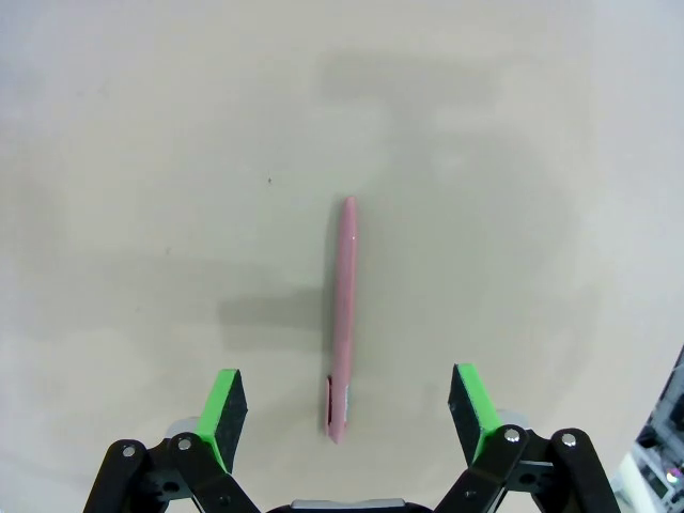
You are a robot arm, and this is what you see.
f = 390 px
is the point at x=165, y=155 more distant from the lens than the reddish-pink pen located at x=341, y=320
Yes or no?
No
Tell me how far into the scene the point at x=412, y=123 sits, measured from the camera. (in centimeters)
Its depth is about 16.6 centimeters.
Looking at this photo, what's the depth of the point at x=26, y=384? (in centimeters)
Depth: 19.8 centimeters.
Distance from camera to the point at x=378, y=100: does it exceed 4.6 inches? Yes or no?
Yes
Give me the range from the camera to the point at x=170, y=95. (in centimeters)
15.3 centimeters, roughly.
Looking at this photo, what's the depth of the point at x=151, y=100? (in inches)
I'd say 6.0 inches.
